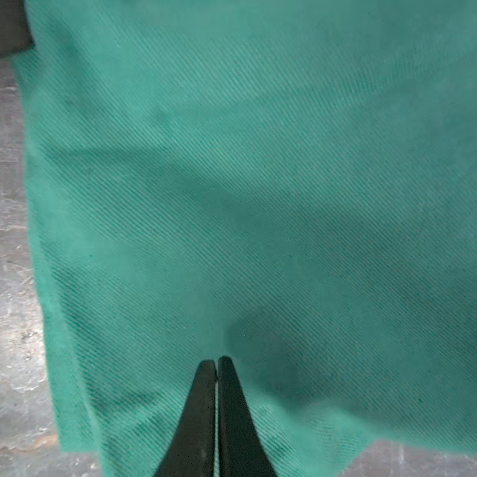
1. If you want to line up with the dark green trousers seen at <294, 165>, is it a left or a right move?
Right.
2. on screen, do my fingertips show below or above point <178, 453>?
In the photo, the fingertips are above point <178, 453>.
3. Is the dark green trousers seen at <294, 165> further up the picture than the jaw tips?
Yes.
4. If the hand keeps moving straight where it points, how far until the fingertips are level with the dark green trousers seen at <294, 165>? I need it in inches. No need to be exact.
The dark green trousers seen at <294, 165> is 2 inches ahead.
